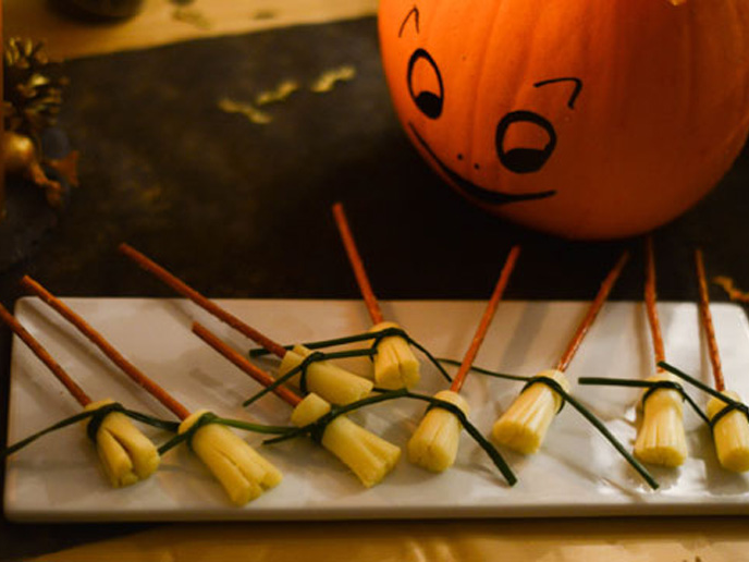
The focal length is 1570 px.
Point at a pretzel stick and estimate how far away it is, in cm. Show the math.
Pixel: (106, 347)
Endpoints: (23, 278), (186, 417)
Span in pixels = √((186 − 23)² + (417 − 278)²) = 214 px
True span ≈ 7.9 cm
Depth = focal length × true span / span in pixels = 1570 × 7.9 / 214 = 58.0 cm
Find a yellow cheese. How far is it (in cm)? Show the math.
Pixel: (350, 442)
Endpoints: (299, 403), (389, 472)
Span in pixels = √((389 − 299)² + (472 − 403)²) = 113 px
True span ≈ 3.9 cm
Depth = focal length × true span / span in pixels = 1570 × 3.9 / 113 = 54.2 cm
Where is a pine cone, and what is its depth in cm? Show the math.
Pixel: (31, 87)
Endpoints: (27, 39), (34, 138)
Span in pixels = √((34 − 27)² + (138 − 39)²) = 99 px
True span ≈ 4.1 cm
Depth = focal length × true span / span in pixels = 1570 × 4.1 / 99 = 65.0 cm
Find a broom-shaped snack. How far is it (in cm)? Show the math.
Pixel: (194, 426)
Endpoints: (26, 276), (266, 489)
Span in pixels = √((266 − 26)² + (489 − 276)²) = 321 px
True span ≈ 11.1 cm
Depth = focal length × true span / span in pixels = 1570 × 11.1 / 321 = 54.3 cm
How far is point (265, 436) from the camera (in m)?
0.566
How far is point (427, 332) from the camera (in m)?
0.612
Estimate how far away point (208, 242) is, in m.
0.655
